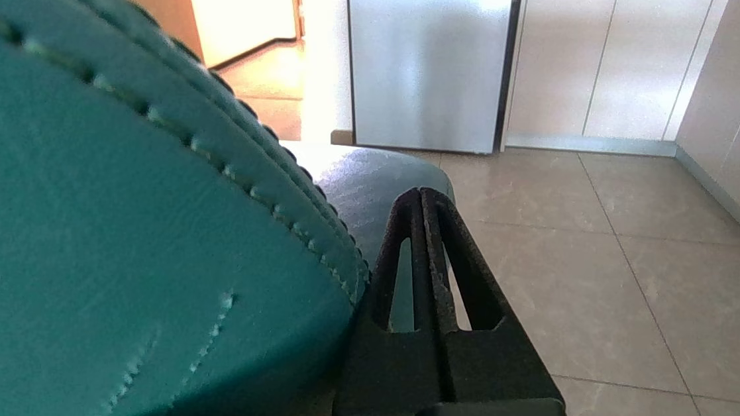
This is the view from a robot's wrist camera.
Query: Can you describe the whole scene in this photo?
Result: A padded, leather-like piece of furniture with stitched seams fills the left side, right beside the gripper. Beyond it is a tiled floor leading to a silvery appliance-like panel and pale cabinet fronts. Bright light comes in at the upper left.
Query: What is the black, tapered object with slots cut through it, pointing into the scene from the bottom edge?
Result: A gripper finger
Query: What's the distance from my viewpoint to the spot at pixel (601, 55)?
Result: roughly 1.64 m
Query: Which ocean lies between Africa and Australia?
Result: The Indian Ocean
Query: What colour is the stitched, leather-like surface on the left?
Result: It is a dark teal green.
